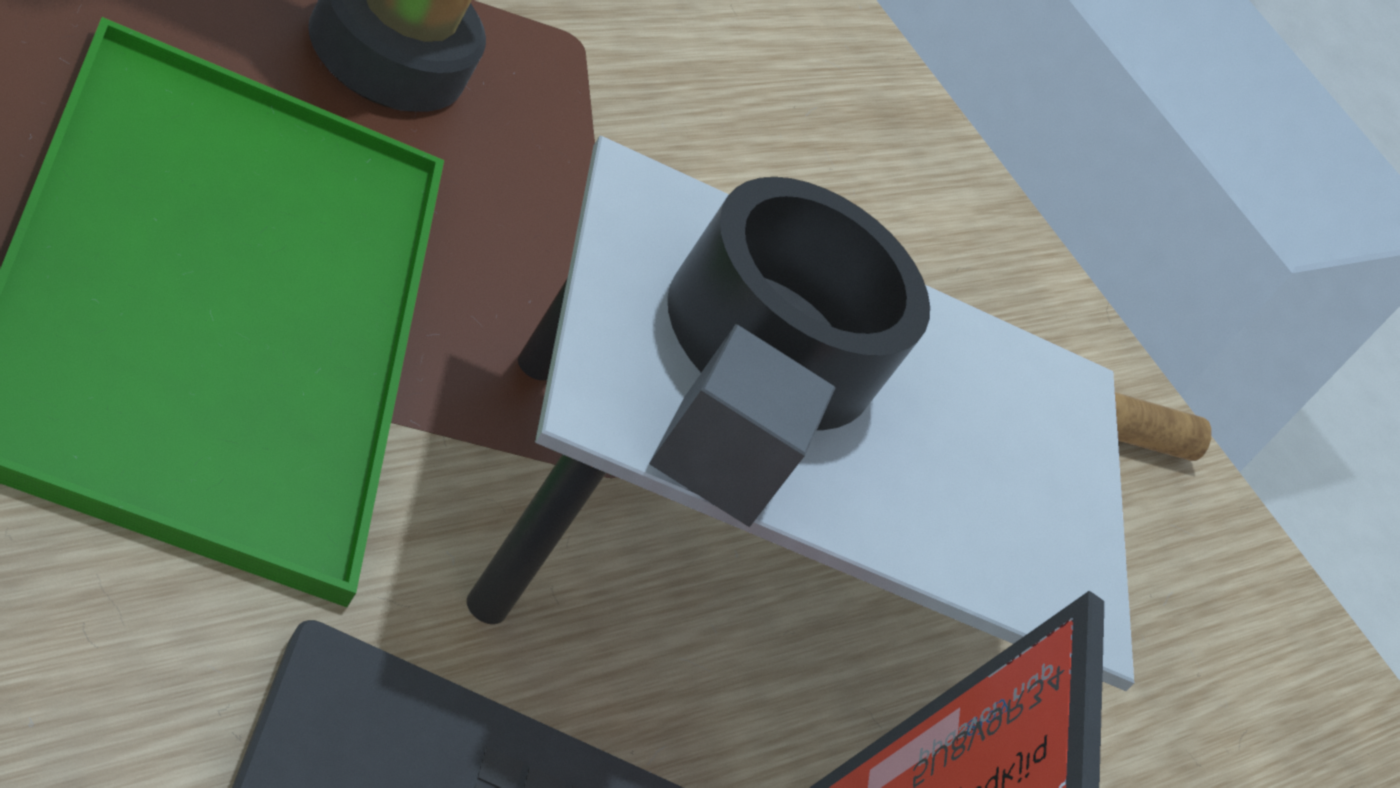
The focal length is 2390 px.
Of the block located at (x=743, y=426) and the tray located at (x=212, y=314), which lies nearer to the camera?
block
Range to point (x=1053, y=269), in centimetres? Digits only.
138.3
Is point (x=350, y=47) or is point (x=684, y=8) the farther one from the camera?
point (x=684, y=8)
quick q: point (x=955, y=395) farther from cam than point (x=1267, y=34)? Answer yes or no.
no
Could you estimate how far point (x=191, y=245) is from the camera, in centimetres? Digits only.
106.0
